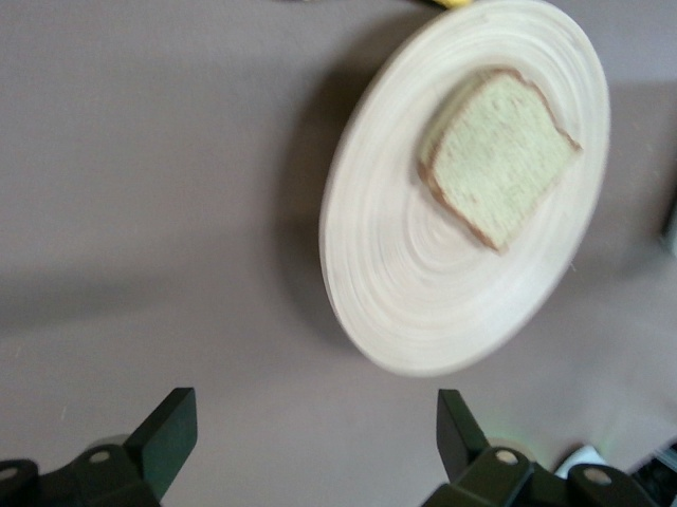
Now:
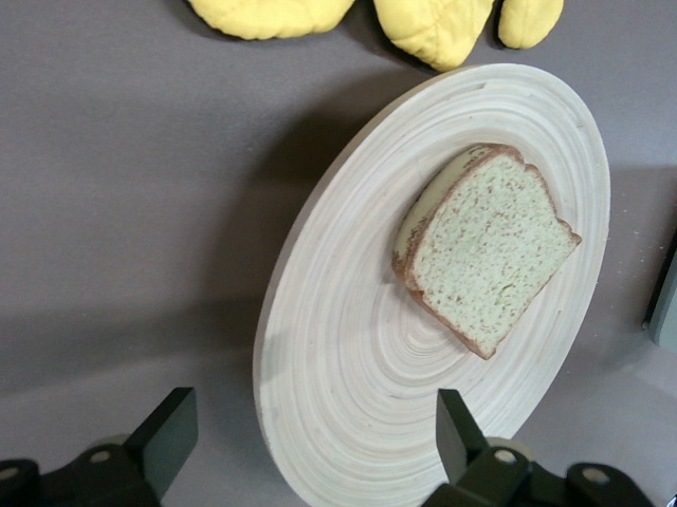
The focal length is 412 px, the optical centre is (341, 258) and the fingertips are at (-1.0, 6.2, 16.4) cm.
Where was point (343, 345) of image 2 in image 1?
[382, 235]
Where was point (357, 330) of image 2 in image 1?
[392, 224]
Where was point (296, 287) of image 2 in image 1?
[347, 185]
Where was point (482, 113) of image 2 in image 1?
[486, 41]
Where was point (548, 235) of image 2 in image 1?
[549, 142]
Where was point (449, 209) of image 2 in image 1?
[460, 122]
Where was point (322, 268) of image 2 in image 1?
[364, 172]
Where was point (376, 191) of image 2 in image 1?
[402, 110]
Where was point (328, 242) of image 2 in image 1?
[367, 152]
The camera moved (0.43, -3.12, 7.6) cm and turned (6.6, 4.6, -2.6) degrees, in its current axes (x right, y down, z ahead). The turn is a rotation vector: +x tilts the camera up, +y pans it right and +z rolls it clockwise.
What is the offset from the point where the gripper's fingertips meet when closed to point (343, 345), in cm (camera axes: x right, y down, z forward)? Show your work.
Same point in image 1: (382, 235)
Lens distortion: small
With the camera's turn undone = (382, 235) rotated by (-6.6, -4.6, 2.6) degrees = (349, 284)
Disparity in y = 284 - 345 = -61 px
Pixels from centre = 284 - 258 = 26 px
Depth = (focal length * move down - pixels from centre * move ahead) / disparity = (412 * (-3.12) - 26 * 7.6) / (-61) = (-1285.44 - 197.6) / (-61) = -1483.04 / (-61) = 24.3 cm
Right of the camera = (x - centre x) * depth / focal length = (343 - 341) * 24.3 / 412 = 0.1 cm
Down from the camera = (y - centre y) * depth / focal length = (345 - 258) * 24.3 / 412 = 5.1 cm
Offset = (right, down, depth) - fingertips = (0.1, 5.1, 24.3) - (-1.0, 6.2, 16.4) = (1.1, -1.1, 7.9) cm
Would closing now pinch that exact spot? no
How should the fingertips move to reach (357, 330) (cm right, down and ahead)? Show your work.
Same point in image 1: (392, 224)
Lens distortion: small
With the camera's turn undone = (392, 224) rotated by (-6.6, -4.6, 2.6) degrees = (359, 273)
Disparity in y = 273 - 330 = -57 px
Pixels from centre = 273 - 258 = 15 px
Depth = (focal length * move down - pixels from centre * move ahead) / disparity = (412 * (-3.12) - 15 * 7.6) / (-57) = (-1285.44 - 114) / (-57) = -1399.44 / (-57) = 24.6 cm
Right of the camera = (x - centre x) * depth / focal length = (357 - 341) * 24.6 / 412 = 1.0 cm
Down from the camera = (y - centre y) * depth / focal length = (330 - 258) * 24.6 / 412 = 4.3 cm
Offset = (right, down, depth) - fingertips = (1.0, 4.3, 24.6) - (-1.0, 6.2, 16.4) = (2.0, -1.9, 8.2) cm
Would closing now pinch that exact spot? no
